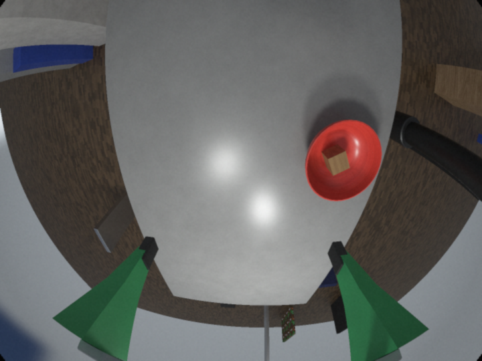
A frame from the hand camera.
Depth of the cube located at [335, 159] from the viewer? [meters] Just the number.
0.356
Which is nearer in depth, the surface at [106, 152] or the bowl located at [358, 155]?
bowl located at [358, 155]
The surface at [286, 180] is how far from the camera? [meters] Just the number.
0.443
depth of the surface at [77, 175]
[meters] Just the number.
1.481
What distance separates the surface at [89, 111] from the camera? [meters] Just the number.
1.141
